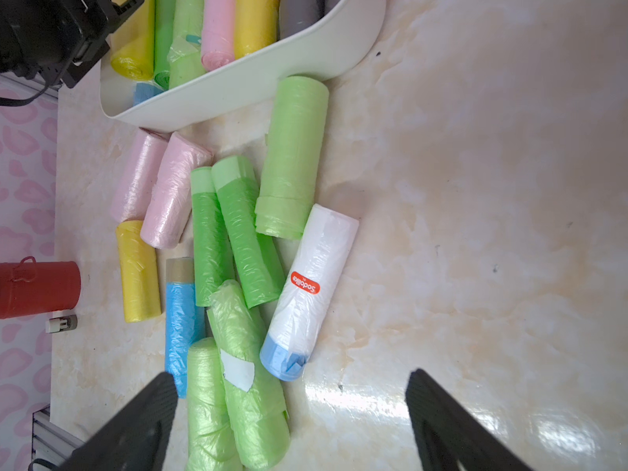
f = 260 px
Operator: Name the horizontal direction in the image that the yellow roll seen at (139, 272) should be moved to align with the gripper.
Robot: Right
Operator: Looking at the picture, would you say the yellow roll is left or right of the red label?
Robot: Left
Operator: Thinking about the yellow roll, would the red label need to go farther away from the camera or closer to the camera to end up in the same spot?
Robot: Farther
